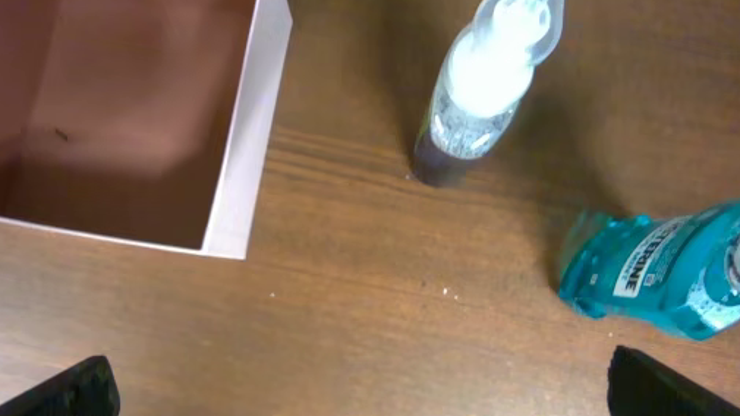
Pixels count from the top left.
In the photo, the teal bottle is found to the right of the gripper.
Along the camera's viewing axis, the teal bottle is 218 millimetres out.
